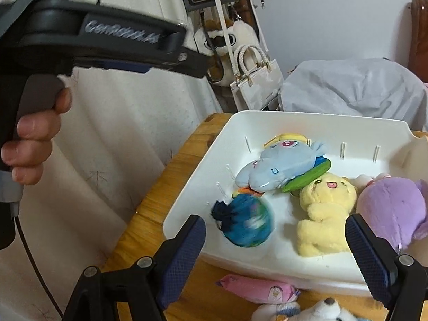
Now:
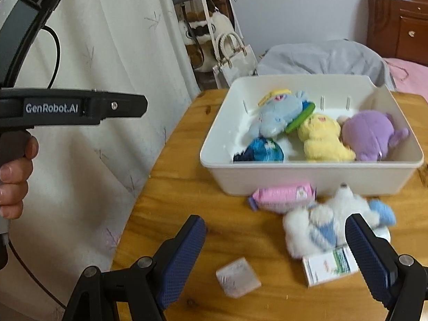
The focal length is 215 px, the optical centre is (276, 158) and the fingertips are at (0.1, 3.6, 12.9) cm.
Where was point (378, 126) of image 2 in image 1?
[404, 208]
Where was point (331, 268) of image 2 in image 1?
out of view
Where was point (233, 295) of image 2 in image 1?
out of view
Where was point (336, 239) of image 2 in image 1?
out of view
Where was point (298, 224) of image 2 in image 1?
out of view
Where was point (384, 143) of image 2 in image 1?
[408, 234]
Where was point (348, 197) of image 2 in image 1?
[330, 320]
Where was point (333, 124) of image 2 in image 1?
[346, 192]
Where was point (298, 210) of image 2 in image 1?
out of view
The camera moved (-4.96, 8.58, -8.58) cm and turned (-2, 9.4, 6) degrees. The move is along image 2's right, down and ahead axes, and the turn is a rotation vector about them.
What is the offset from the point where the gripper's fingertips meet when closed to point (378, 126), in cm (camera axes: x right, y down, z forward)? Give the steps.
Same point in image 1: (404, 208)
Lens distortion: too large to triangulate
Depth by eye ~ 30.9 cm
Right of the camera ~ 16.1 cm
Down from the camera ~ -5.1 cm
From the fingertips = (right, down, depth) - fingertips = (16.1, -5.1, 30.9) - (0.1, 3.6, 12.9) = (16.0, -8.7, 18.0) cm
If I closed now, would that point be between the fingertips? no
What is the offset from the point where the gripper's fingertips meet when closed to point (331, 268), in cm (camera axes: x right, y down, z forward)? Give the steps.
Same point in image 1: out of view, so can't triangulate
Depth by eye ~ 21.2 cm
Right of the camera ~ 6.2 cm
Down from the camera ~ 12.3 cm
From the fingertips = (right, down, depth) - fingertips = (6.2, 12.3, 21.2) - (0.1, 3.6, 12.9) = (6.1, 8.7, 8.3) cm
If I closed now, would that point be between the fingertips? no
